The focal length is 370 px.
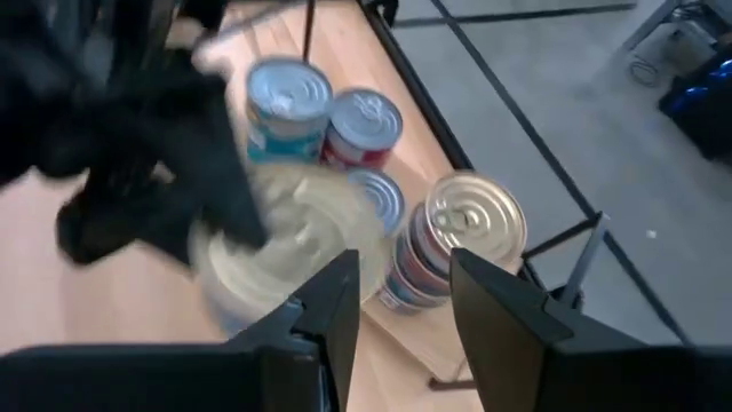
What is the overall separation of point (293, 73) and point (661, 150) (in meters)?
2.577

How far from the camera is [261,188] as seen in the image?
187 mm

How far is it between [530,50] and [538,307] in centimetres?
284.5

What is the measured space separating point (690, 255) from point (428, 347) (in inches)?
81.75

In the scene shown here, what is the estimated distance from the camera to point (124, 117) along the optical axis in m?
0.151

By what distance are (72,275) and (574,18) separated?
3453 mm

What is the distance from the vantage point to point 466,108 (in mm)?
2052

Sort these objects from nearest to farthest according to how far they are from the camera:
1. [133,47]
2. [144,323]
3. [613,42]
[133,47], [144,323], [613,42]

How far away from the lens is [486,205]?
1.043ft

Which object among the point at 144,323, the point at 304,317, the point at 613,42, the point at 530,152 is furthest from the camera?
the point at 613,42

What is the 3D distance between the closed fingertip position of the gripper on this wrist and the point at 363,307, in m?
0.327

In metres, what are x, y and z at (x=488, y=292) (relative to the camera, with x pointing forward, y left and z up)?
(0.078, -0.026, -0.018)

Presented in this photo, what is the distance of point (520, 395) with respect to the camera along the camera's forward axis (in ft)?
0.220

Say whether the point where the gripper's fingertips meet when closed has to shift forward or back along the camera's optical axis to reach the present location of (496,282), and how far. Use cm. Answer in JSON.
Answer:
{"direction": "back", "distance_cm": 2.7}

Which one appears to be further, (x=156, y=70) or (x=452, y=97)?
(x=452, y=97)

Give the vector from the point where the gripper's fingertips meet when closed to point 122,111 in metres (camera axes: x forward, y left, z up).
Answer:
(0.041, 0.108, 0.057)

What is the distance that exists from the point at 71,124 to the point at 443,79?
2.178 m

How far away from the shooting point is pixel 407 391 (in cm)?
42.6

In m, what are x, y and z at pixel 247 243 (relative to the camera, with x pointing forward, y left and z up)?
(0.172, 0.054, -0.017)

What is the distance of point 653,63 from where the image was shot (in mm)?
2728

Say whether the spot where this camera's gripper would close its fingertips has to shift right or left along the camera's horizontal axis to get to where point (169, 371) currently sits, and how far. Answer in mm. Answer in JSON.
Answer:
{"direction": "left", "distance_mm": 30}

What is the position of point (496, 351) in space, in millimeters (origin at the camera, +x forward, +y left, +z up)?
(76, -27, -30)

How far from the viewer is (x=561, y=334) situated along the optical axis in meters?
0.061

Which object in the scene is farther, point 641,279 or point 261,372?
point 641,279

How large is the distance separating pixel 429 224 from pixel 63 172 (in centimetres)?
23.2

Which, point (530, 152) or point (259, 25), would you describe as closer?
point (259, 25)

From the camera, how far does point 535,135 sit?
2053 millimetres
